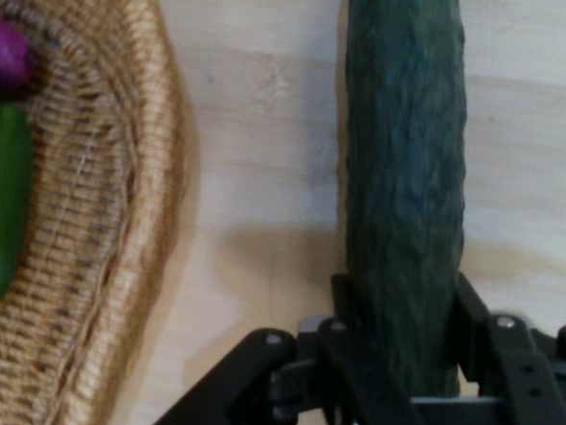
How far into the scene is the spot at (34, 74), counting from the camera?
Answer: Roughly 24.4 centimetres from the viewpoint.
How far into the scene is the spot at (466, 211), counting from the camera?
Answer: Roughly 21.3 centimetres from the viewpoint.
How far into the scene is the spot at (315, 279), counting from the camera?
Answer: Roughly 22.0 centimetres from the viewpoint.
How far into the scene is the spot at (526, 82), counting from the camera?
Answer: Roughly 21.5 centimetres from the viewpoint.
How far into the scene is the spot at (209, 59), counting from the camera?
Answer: Roughly 23.8 centimetres from the viewpoint.
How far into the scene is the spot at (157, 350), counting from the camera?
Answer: Roughly 22.7 centimetres from the viewpoint.
